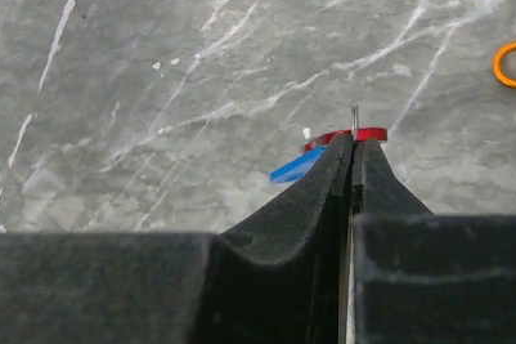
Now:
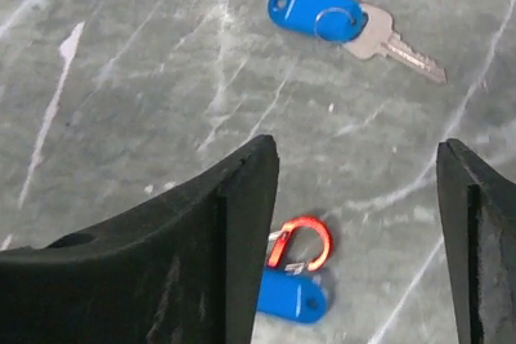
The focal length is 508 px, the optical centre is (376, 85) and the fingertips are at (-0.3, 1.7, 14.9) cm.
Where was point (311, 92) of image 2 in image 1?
out of view
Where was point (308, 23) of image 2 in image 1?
out of view
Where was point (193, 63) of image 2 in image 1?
out of view
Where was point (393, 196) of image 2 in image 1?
[375, 55]
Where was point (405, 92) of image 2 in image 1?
out of view
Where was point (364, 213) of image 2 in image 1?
[349, 71]
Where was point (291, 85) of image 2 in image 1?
out of view
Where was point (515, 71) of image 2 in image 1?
out of view
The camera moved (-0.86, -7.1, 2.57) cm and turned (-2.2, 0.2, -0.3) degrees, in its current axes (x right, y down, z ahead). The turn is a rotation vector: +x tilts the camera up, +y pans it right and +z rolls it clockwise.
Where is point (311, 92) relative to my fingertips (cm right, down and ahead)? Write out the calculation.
In image 1: out of view, so can't triangulate
Estimated depth ≈ 23.4 cm
Right of the camera = (x - centre x) · depth / focal length = (311 - 376) · 23.4 / 508 = -3.0 cm
Down from the camera = (y - centre y) · depth / focal length = (92 - 85) · 23.4 / 508 = 0.3 cm
From the fingertips = (right, down, depth) - fingertips = (-3.0, 0.3, 23.4) - (-0.3, 1.7, 14.9) = (-2.7, -1.4, 8.5) cm
Would closing now pinch that exact spot? no
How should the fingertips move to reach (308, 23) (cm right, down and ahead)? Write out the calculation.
In image 1: out of view, so can't triangulate
Estimated depth ≈ 23.3 cm
Right of the camera = (x - centre x) · depth / focal length = (308 - 376) · 23.3 / 508 = -3.1 cm
Down from the camera = (y - centre y) · depth / focal length = (23 - 85) · 23.3 / 508 = -2.8 cm
From the fingertips = (right, down, depth) - fingertips = (-3.1, -2.8, 23.3) - (-0.3, 1.7, 14.9) = (-2.8, -4.5, 8.4) cm
Would closing now pinch that exact spot? no
